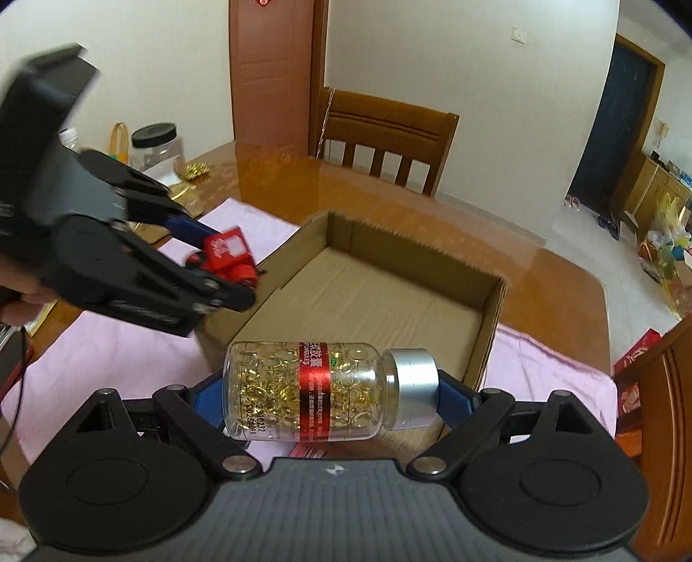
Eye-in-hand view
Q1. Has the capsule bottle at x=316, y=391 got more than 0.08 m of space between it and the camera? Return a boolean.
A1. true

